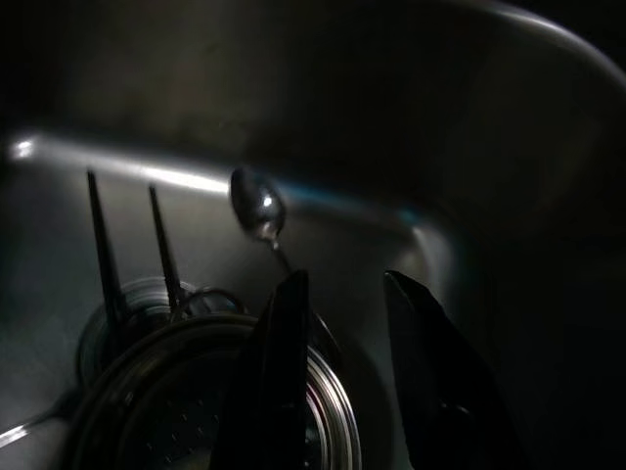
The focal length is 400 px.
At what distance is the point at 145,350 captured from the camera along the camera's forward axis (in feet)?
0.621

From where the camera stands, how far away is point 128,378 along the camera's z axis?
0.180m

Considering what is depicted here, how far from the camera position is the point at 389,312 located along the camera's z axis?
0.096m

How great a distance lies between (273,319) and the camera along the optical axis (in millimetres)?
81
